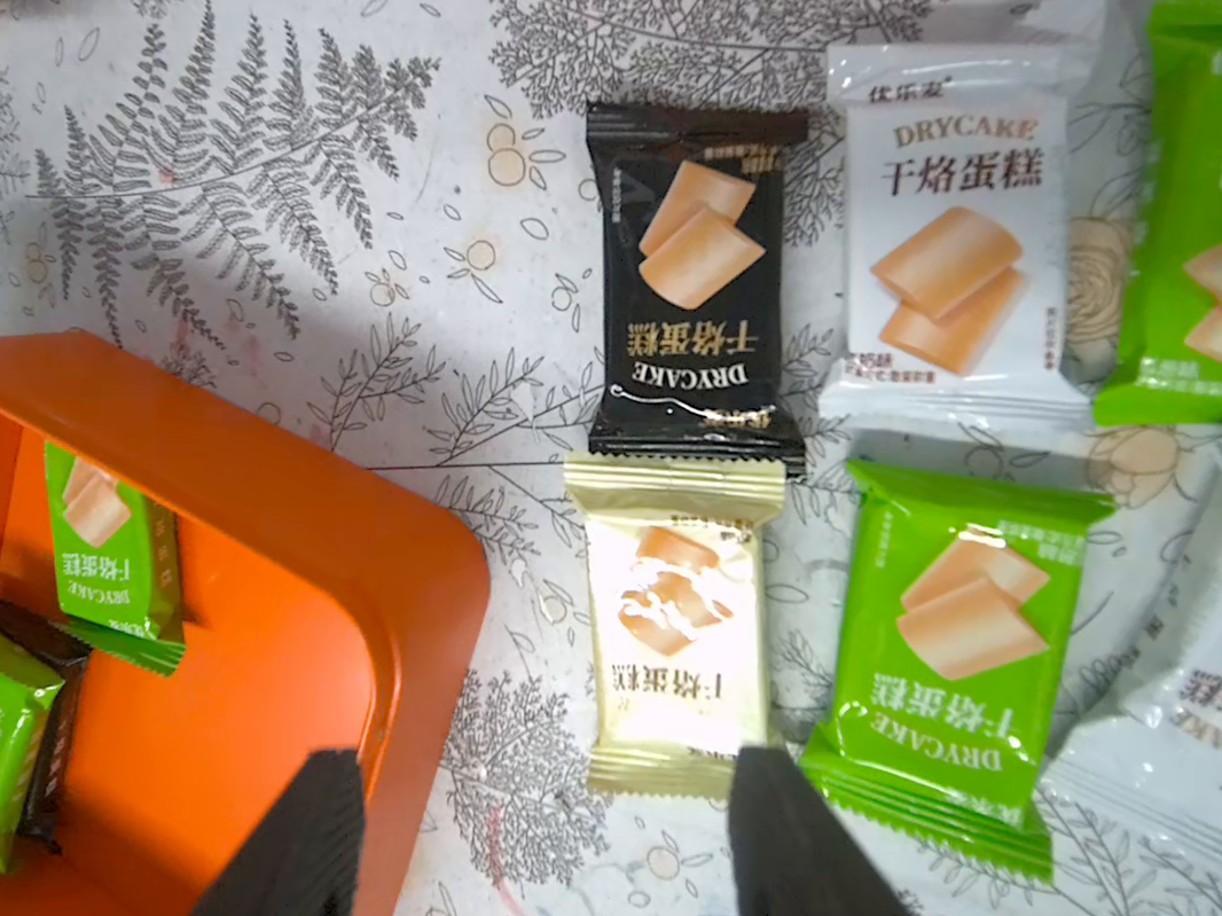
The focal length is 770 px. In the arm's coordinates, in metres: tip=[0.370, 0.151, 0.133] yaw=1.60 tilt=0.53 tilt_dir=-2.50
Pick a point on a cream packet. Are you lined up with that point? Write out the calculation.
Cream packet: at (671, 629)
Going straight down, the gripper lands at: (676, 561)
Offset right in the picture ~ -0.001 m
Offset up in the picture ~ -0.017 m
Picture right, in the arm's axes = (cos(yaw), sin(yaw)) = (cos(1.60), sin(1.60)) = (-0.029, 1.000)
Picture up, in the arm's axes = (-sin(yaw), cos(yaw)) = (-1.000, -0.029)
Move = offset right * picture right + offset up * picture up = -0.001 * (-0.029, 1.000) + (-0.017) * (-1.000, -0.029) = (0.017, -0.001) m
New position = tip + move = (0.370, 0.151) + (0.017, -0.001) = (0.387, 0.150) m
Length of the move = sqrt(0.017**2 + (-0.001)**2) = 0.017 m
Lined up (within 0.02 m)? 0.017 < 0.02, so yes
